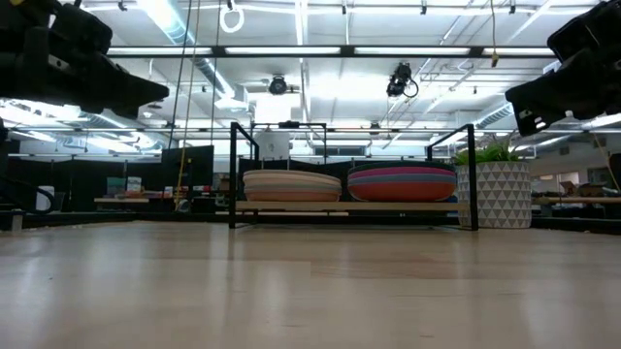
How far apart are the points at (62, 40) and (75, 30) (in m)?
0.059
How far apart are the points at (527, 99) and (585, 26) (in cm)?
10.5
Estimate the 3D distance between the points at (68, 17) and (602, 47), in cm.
58.8
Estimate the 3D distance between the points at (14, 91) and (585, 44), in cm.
64.9
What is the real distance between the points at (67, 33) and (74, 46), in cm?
1.4
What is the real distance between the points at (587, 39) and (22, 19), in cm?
63.8
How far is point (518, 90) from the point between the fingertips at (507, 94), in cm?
1.0
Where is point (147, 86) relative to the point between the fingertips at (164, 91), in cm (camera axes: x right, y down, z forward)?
-1.5, -0.3, -1.1
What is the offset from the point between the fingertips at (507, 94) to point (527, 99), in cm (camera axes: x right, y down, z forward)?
1.6, 0.7, -0.8
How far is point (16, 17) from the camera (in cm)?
36.3
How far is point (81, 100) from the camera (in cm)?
38.0
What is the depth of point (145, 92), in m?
0.379
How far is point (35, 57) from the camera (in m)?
0.292
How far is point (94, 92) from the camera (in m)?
0.355
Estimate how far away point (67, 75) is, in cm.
33.8
